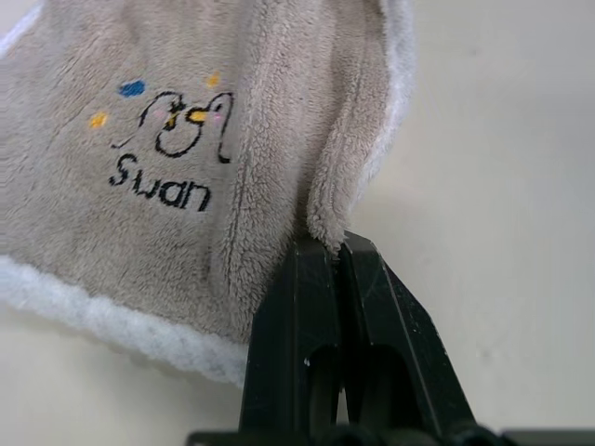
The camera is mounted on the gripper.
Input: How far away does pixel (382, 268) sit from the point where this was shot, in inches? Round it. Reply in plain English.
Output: The estimated depth of pixel (382, 268) from the camera is 3 in.
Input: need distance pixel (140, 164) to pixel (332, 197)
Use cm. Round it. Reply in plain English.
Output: A straight line from pixel (140, 164) to pixel (332, 197) would be 7 cm long.
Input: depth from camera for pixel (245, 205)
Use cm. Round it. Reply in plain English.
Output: Seen from the camera, pixel (245, 205) lies at a depth of 9 cm.
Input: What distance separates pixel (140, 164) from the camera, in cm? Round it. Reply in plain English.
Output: Along the camera's viewing axis, pixel (140, 164) is 12 cm out.
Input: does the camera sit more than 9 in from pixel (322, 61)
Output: nope
